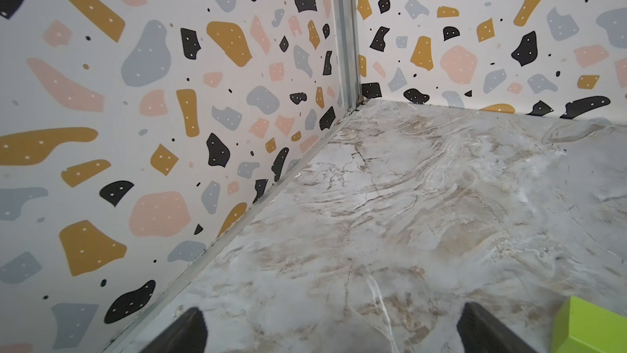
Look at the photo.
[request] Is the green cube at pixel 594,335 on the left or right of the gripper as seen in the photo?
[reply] Right.
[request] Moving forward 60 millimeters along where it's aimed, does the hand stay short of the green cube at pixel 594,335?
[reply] No.
